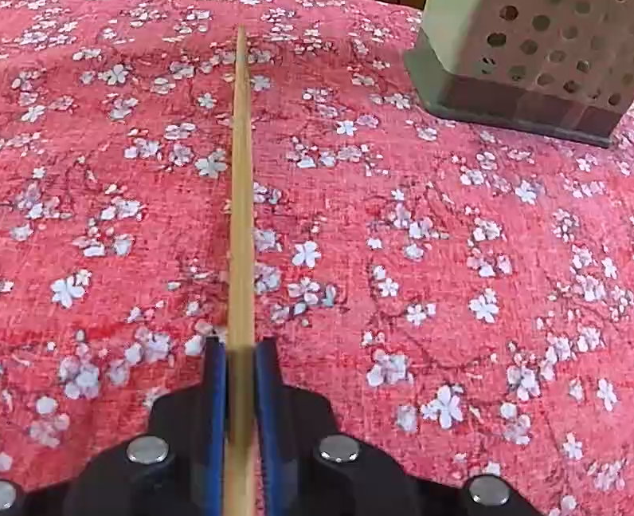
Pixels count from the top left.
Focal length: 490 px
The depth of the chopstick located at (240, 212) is 145 mm.
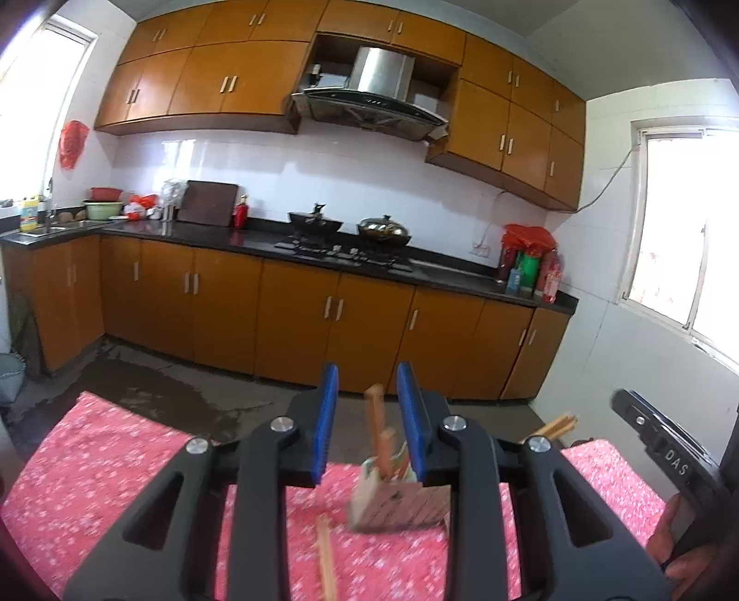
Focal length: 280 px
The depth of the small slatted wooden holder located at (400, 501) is 254 mm.
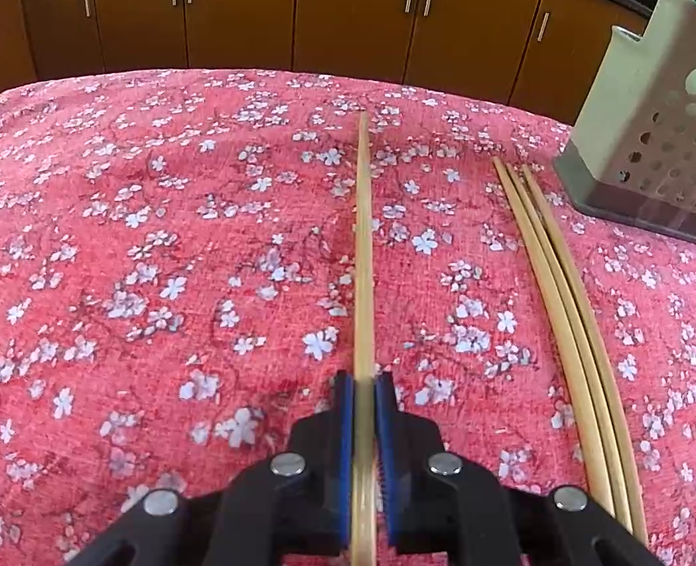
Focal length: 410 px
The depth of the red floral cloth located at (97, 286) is 141 mm.
